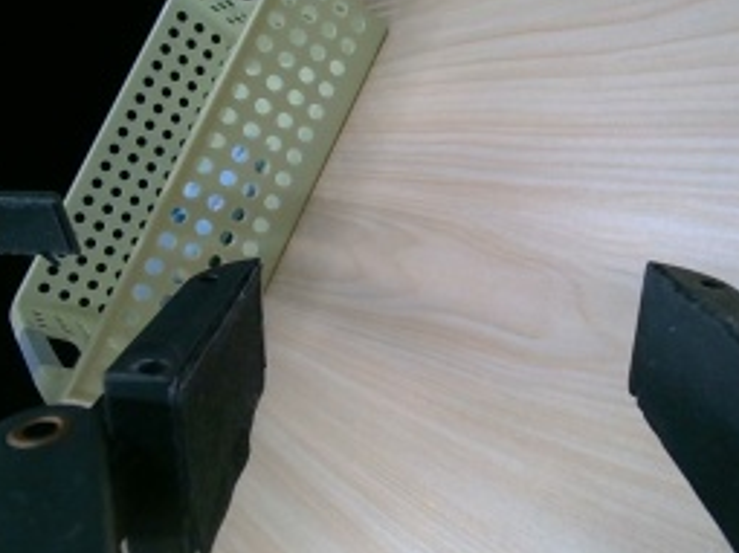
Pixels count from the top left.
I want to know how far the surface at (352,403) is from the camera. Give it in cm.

28.7 centimetres.

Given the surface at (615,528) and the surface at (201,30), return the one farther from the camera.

The surface at (201,30).

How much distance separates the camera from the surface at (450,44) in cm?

33.4 centimetres.

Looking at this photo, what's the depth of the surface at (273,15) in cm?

34.4 centimetres.

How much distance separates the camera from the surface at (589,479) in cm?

19.3 centimetres.

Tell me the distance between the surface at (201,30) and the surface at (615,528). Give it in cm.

48.3 centimetres.

